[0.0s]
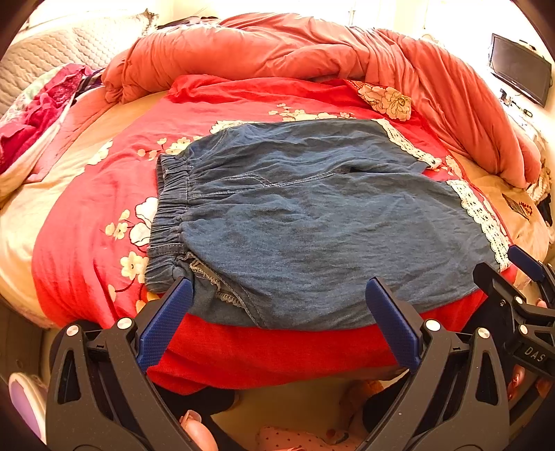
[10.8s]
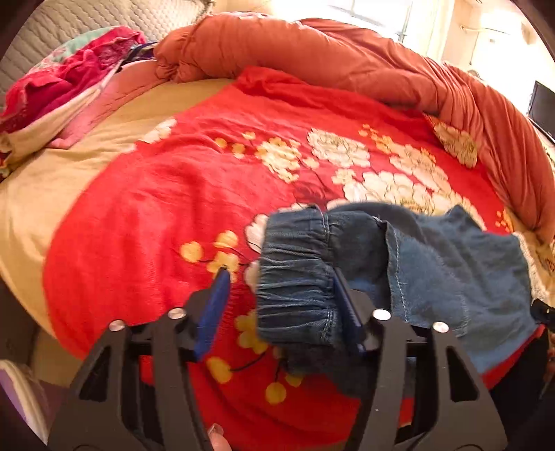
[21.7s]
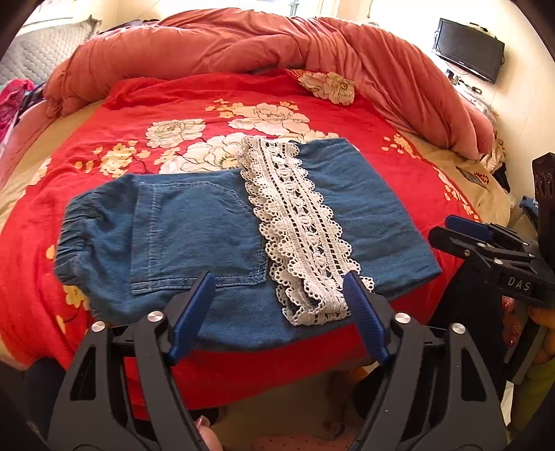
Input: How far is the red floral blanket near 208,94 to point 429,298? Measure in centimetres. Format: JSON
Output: {"answer_cm": 60.5}
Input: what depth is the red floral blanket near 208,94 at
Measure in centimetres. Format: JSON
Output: {"answer_cm": 45.3}
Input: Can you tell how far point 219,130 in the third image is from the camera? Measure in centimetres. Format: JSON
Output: {"answer_cm": 33.2}
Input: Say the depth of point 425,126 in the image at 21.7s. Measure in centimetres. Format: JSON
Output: {"answer_cm": 50.0}
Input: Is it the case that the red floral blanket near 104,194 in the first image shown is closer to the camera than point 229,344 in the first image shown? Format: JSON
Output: {"answer": false}
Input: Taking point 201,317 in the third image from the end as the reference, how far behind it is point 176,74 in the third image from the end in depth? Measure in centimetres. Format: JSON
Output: {"answer_cm": 38.1}
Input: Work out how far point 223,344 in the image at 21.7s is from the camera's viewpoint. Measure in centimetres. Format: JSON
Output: {"answer_cm": 11.3}
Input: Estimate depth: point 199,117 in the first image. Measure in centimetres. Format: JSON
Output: {"answer_cm": 41.4}
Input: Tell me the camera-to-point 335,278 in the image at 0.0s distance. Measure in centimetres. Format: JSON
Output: {"answer_cm": 17.5}
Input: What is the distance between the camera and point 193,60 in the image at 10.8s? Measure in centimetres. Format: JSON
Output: {"answer_cm": 51.5}
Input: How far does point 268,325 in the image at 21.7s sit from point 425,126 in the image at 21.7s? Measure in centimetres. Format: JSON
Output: {"answer_cm": 70.0}
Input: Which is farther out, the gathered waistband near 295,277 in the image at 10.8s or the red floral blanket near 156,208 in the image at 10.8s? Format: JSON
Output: {"answer": "red floral blanket"}
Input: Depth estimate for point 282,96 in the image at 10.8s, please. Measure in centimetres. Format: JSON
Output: {"answer_cm": 45.4}
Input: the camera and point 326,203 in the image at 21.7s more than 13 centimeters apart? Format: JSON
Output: {"answer": true}
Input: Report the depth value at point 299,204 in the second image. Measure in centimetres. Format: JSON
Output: {"answer_cm": 21.8}
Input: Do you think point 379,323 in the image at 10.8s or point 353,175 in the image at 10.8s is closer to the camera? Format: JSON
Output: {"answer": "point 379,323 in the image at 10.8s"}
